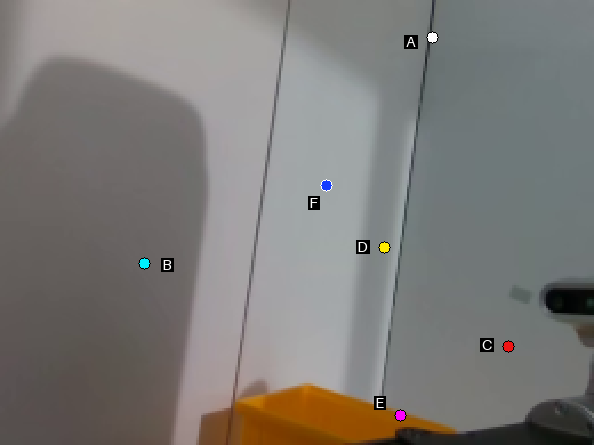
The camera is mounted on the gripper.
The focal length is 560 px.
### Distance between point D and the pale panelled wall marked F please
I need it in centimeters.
22.5

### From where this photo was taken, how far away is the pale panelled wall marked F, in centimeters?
76.0

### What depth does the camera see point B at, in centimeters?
50.7

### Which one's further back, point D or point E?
point D

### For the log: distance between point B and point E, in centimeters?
31.6

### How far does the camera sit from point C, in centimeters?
87.9

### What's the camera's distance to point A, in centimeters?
100.1

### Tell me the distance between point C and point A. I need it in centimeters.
53.8

